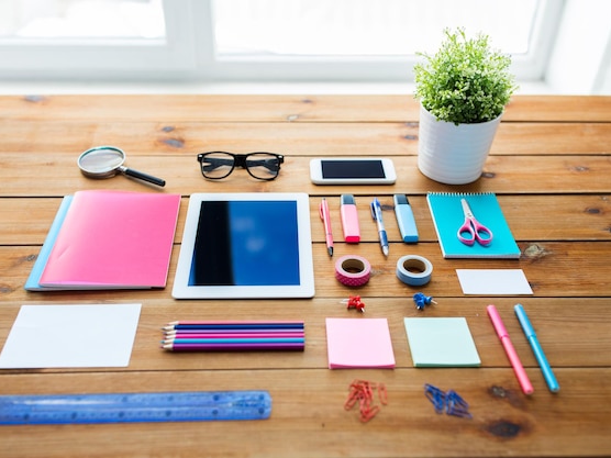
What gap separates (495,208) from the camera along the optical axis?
121 cm

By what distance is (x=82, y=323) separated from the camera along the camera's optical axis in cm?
95

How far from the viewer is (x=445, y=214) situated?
1.19m

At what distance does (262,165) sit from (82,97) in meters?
0.58

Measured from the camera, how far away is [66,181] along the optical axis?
4.12 feet

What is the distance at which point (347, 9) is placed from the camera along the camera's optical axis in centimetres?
189

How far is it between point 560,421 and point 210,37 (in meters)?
1.45

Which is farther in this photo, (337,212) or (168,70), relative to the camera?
(168,70)

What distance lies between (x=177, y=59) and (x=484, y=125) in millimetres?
1058

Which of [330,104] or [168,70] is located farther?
[168,70]

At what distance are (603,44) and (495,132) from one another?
0.73 metres

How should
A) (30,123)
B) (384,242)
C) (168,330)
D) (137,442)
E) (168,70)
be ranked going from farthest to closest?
(168,70) → (30,123) → (384,242) → (168,330) → (137,442)

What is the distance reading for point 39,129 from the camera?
142cm

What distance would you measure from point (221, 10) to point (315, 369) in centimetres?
133

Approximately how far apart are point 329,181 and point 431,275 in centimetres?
32

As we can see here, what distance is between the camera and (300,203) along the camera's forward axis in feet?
3.96

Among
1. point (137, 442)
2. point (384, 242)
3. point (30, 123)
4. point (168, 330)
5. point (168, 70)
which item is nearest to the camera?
point (137, 442)

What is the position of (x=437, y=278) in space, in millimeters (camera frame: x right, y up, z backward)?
(226, -84, -1054)

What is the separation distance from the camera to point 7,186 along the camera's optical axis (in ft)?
4.06

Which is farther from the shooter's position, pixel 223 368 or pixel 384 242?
pixel 384 242

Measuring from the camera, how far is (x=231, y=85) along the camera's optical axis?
75.6 inches

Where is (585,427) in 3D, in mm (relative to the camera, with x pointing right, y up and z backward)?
(373, -265, -830)

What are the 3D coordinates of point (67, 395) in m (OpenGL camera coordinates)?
(-0.33, -0.23, -0.85)
